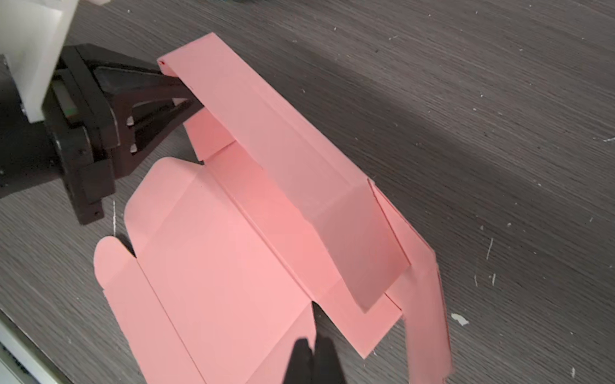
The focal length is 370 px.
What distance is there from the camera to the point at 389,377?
0.957 ft

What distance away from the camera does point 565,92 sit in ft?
1.00

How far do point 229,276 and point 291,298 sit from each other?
5.7cm

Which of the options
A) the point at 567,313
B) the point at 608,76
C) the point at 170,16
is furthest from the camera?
the point at 170,16

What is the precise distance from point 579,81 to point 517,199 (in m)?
0.12

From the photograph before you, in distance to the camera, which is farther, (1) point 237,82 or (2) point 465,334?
(2) point 465,334

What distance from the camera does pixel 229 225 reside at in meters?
0.31

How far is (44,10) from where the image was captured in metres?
0.15

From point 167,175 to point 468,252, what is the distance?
10.46 inches

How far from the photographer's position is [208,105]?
20.6cm

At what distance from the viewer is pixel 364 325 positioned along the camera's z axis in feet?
0.89

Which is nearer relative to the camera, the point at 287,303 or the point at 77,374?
the point at 287,303

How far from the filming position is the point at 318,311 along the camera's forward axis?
0.30 metres

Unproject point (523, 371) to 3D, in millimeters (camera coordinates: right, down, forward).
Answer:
(157, 119, 277)

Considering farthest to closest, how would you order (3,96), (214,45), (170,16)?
(170,16)
(214,45)
(3,96)

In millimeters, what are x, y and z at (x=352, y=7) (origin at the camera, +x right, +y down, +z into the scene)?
(46, -177, 356)

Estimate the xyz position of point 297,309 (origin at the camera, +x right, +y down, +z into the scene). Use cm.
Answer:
(-0.7, 8.1, 28.9)

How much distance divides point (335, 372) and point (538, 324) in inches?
10.43

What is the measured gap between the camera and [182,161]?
1.107 feet

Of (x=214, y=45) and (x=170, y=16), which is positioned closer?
(x=214, y=45)

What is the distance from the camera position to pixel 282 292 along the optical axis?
29.4 cm

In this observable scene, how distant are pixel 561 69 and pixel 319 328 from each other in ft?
0.97

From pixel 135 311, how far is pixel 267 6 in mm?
298
